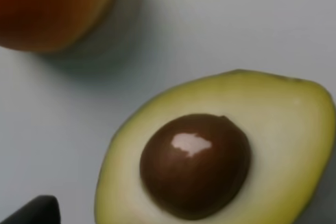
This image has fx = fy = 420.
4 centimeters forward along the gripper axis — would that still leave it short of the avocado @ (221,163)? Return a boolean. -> false
